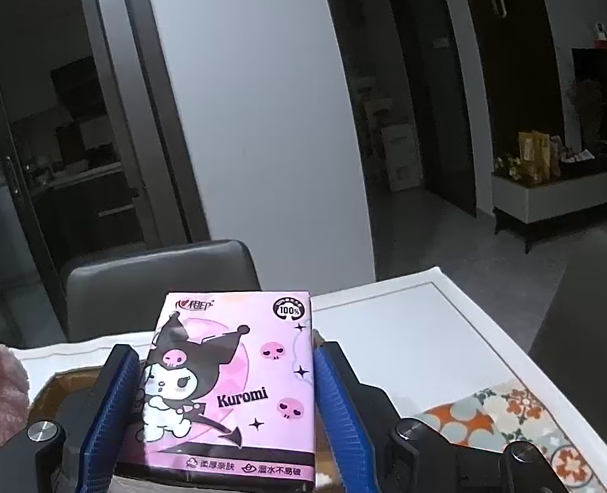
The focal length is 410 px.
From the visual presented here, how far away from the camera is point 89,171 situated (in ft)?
10.090

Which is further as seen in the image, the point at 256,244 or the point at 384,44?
the point at 384,44

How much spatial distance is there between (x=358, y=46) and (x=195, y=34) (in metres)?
2.673

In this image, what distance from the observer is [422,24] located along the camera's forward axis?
2671 millimetres

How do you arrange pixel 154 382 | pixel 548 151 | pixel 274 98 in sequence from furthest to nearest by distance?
pixel 548 151 > pixel 274 98 > pixel 154 382

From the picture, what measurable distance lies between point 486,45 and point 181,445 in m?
2.569

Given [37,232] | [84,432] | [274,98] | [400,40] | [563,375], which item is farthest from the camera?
[400,40]

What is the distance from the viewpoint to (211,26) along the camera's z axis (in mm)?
1178

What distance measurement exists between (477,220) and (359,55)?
1.873 m

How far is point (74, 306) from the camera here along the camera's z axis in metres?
0.648

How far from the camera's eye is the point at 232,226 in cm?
142.7

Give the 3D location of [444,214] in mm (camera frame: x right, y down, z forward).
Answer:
(1062, -232, 2918)

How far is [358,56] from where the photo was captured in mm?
3470

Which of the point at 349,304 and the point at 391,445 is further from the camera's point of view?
the point at 349,304

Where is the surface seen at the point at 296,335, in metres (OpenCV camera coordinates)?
(-0.002, 0.027, 0.123)

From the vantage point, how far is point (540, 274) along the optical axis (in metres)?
1.889

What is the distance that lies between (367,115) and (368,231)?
2290 millimetres

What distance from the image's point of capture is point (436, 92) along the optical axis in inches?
112.86

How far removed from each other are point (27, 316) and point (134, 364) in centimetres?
192.2

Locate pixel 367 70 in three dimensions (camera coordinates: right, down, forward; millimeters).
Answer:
(641, -1605, 3503)

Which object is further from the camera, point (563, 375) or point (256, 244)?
point (256, 244)

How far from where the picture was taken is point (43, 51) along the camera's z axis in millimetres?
2722

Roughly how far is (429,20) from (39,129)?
345.0cm
